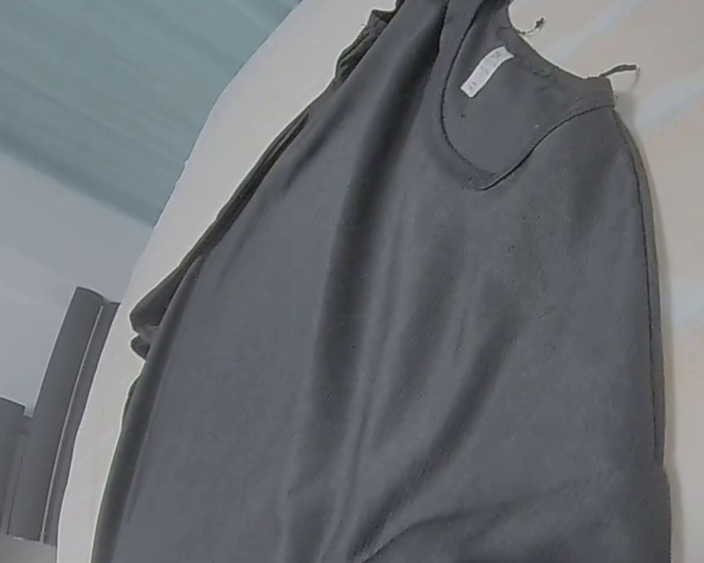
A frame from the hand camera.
(1) Which of these two is further from the camera: pixel column 397, row 551, pixel column 208, row 422?
a: pixel column 208, row 422
b: pixel column 397, row 551
Solution: a
(2) What distance separates pixel column 310, row 294 from the camera?
a: 272 mm
b: 70 mm
c: 138 mm
d: 536 mm
Solution: a
(3) What's the distance between pixel column 250, row 417 and pixel column 208, row 422?
a: 241 mm
b: 69 mm
c: 129 mm
Solution: b
(4) Checking: how far is pixel column 250, row 417 from my camera right now?
a: 106 mm
b: 171 mm
c: 276 mm
Solution: c
(5) Which has more distance from the camera: pixel column 697, row 546 or pixel column 128, row 478?
a: pixel column 128, row 478
b: pixel column 697, row 546
Solution: a
(6) From where this photo was taken, how far away is pixel column 396, row 283?
a: 331 mm
b: 204 mm
c: 126 mm
Solution: b
(7) Give the 3D distance separating pixel column 310, row 294 and pixel column 128, row 478.
a: 119 mm
b: 327 mm
c: 197 mm
Solution: b
